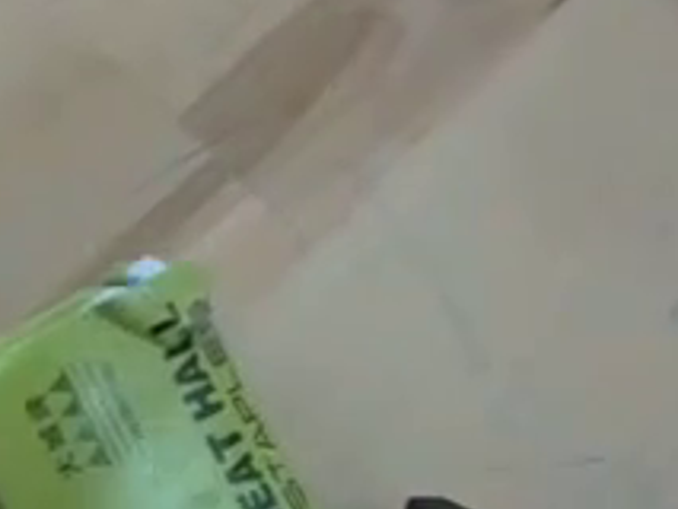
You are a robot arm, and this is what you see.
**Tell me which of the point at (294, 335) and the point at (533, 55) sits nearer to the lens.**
the point at (294, 335)

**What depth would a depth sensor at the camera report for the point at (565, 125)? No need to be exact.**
15 centimeters

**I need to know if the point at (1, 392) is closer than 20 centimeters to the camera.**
yes

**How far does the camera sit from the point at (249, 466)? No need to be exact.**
10 centimeters

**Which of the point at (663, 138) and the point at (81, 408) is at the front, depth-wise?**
the point at (81, 408)

